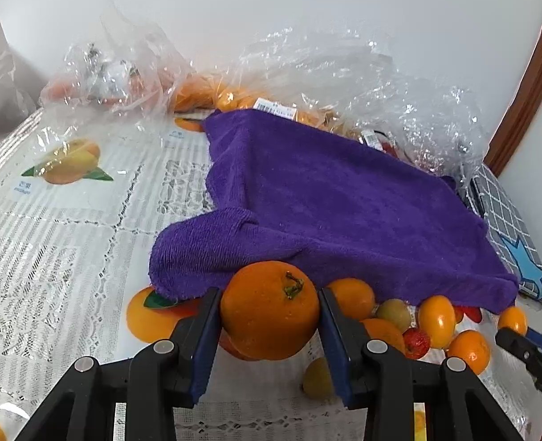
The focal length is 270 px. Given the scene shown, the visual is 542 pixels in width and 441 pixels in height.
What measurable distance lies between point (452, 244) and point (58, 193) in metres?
0.420

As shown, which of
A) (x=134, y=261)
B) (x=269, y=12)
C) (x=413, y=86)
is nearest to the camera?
(x=134, y=261)

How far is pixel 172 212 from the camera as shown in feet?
0.629

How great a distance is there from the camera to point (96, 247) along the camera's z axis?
0.146 meters

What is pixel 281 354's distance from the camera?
102 mm

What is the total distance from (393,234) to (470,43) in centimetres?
52.4

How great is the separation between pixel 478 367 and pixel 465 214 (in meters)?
0.244

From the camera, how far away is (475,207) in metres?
0.377

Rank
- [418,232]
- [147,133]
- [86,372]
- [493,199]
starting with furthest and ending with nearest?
[493,199] > [418,232] > [147,133] > [86,372]

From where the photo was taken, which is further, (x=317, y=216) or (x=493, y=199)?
(x=493, y=199)

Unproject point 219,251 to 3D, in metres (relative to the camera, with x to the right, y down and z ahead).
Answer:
(-0.027, 0.016, 0.142)

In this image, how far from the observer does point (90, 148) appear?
0.208 meters

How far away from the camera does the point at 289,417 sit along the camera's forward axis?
112 millimetres

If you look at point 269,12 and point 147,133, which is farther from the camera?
point 269,12

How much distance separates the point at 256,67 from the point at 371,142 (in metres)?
0.202

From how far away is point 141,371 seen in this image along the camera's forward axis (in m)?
0.061

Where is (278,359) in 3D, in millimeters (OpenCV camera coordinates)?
(3, 58, 105)

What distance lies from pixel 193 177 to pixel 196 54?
0.867 feet

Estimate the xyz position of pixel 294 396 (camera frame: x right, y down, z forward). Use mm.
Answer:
(12, 91, 122)

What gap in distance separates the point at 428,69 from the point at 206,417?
0.627 m

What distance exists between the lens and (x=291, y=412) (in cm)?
11.4

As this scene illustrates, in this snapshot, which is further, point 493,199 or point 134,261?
point 493,199

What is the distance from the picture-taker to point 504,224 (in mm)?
385
